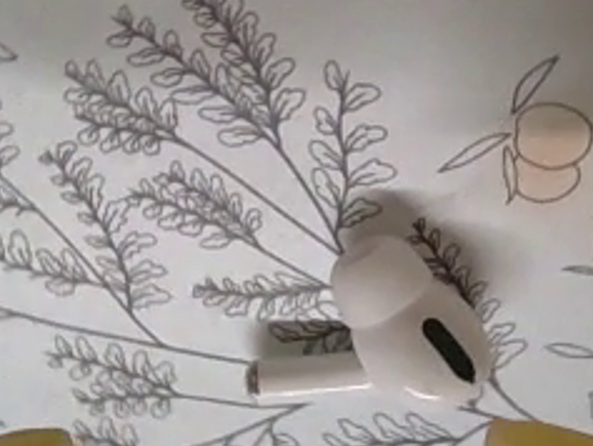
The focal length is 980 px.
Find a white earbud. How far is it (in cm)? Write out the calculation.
Pixel: (421, 347)
Opposite edges: (369, 387), (373, 239)
Size in the image = sqrt((373 - 369)**2 + (387 - 239)**2) = 148 px
True size ~ 1.9 cm
Depth = focal length * true size / size in the image = 980 * 1.9 / 148 = 12.6 cm
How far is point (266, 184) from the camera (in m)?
0.125
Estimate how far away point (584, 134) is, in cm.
11.7
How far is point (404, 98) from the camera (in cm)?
11.9
